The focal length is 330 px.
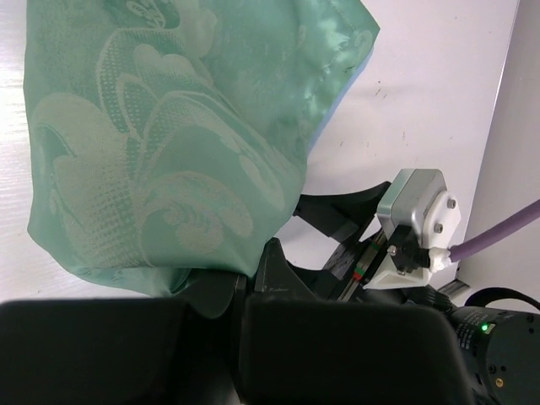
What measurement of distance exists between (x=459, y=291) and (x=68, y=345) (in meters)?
0.862

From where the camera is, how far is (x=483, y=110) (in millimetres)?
554

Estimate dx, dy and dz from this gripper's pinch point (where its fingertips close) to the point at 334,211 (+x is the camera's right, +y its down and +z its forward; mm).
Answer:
(62, -12, 139)

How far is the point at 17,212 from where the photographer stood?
245 millimetres

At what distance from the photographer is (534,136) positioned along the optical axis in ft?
1.933

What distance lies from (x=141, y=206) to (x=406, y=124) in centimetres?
43.2

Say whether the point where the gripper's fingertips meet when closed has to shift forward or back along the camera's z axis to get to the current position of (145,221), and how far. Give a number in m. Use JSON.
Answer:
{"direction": "back", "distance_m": 0.042}

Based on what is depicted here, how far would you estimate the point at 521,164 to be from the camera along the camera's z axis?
0.615 meters

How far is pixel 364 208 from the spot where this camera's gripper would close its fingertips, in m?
0.146

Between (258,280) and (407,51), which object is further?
(407,51)

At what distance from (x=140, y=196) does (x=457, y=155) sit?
0.580 meters

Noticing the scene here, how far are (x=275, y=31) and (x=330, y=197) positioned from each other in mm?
152

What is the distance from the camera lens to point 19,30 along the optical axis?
0.210 meters

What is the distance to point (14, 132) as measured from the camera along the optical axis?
228 millimetres

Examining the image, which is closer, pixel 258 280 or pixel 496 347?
pixel 258 280

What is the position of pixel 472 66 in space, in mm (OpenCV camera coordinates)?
(306, -211, 496)

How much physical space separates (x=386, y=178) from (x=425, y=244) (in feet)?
0.988

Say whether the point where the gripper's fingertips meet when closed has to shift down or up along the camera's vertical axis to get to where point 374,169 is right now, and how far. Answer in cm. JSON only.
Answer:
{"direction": "up", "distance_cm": 6.6}

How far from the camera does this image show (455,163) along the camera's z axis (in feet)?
1.837

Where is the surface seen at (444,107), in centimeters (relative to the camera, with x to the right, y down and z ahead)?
(26.1, -14.7, 49.2)

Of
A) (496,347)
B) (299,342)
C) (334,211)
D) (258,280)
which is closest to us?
(299,342)

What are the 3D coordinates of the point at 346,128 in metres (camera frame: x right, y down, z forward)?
(0.091, -0.092, 0.395)

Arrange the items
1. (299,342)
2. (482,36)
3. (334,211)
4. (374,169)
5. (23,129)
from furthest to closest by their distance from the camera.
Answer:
1. (482,36)
2. (374,169)
3. (334,211)
4. (23,129)
5. (299,342)

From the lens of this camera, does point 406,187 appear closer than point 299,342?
No

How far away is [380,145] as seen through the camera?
0.439m

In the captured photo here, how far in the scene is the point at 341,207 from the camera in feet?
0.926

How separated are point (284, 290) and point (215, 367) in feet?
0.096
